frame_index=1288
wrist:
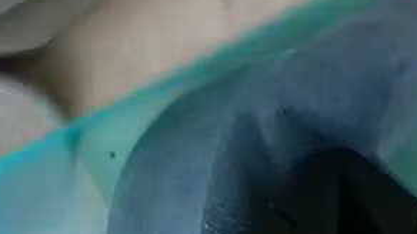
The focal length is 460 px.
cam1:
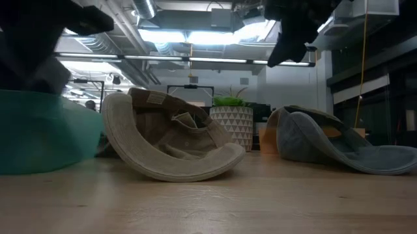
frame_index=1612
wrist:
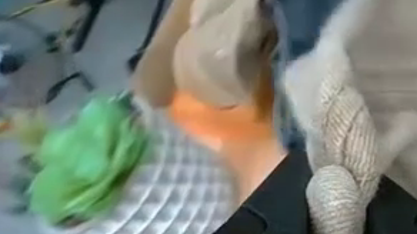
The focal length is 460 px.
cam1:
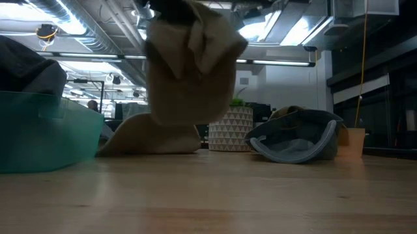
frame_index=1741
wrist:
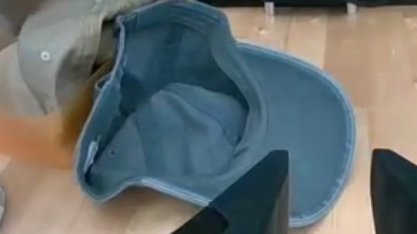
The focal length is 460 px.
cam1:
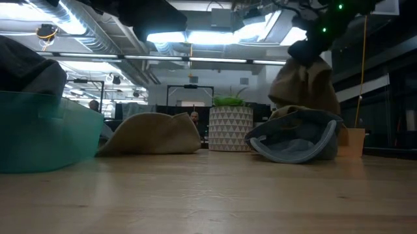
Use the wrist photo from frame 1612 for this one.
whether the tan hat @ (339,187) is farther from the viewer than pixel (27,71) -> No.
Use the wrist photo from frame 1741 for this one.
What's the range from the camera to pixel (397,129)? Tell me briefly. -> Roughly 404 mm.
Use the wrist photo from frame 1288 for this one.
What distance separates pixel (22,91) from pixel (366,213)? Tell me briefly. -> 186 mm
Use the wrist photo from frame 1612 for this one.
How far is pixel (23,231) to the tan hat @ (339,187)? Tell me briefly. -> Looks like 2465 mm.
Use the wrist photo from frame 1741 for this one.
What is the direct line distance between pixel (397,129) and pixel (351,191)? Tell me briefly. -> 88 mm or so.
